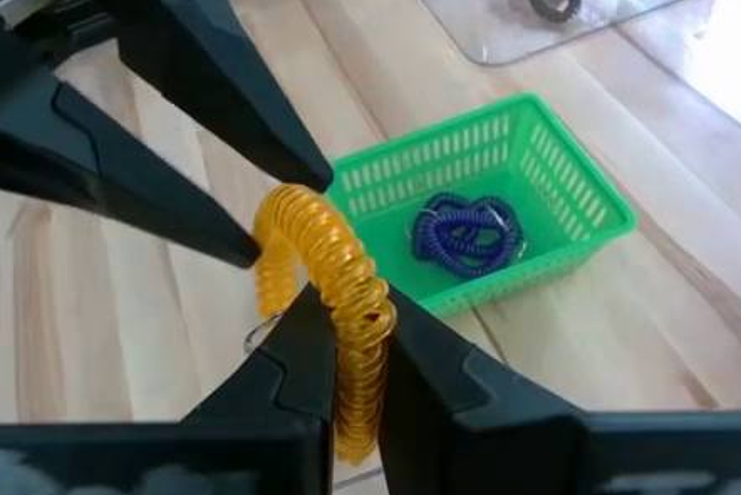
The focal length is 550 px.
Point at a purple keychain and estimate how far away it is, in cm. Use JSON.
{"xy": [463, 230], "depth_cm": 34.9}
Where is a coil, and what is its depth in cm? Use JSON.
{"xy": [356, 328], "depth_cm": 8.4}
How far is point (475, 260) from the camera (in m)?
0.341
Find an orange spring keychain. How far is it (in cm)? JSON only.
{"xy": [317, 259], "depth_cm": 9.3}
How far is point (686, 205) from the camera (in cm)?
34.3
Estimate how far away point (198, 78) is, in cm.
13.5
